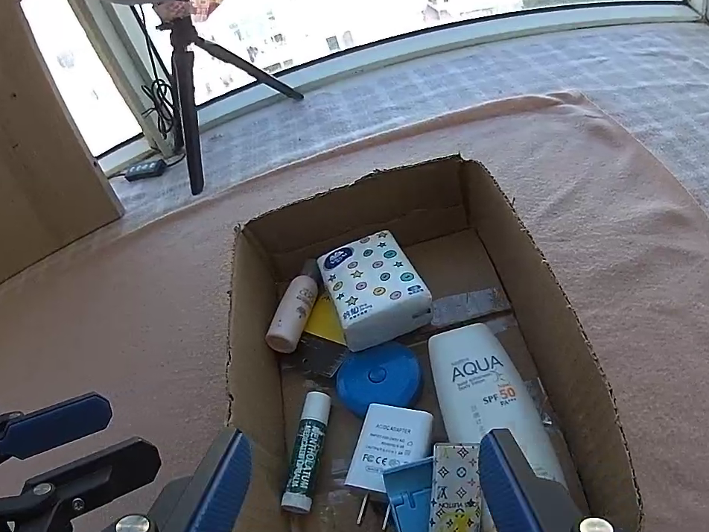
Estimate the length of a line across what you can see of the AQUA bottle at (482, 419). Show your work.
Real span: about 4.7 cm
Opposite edges: (447, 434), (533, 398)
Apparent span = sqrt((533 - 447)^2 + (434 - 398)^2) = 93 px
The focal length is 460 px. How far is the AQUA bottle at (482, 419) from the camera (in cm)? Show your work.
Depth = focal length * real span / apparent span = 460 * 4.7 / 93 = 23.2 cm
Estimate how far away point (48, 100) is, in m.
0.383
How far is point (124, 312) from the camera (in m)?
0.386
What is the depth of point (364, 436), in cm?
22.6
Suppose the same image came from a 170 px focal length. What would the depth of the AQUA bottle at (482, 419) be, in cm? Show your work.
Depth = focal length * real span / apparent span = 170 * 4.7 / 93 = 8.6 cm
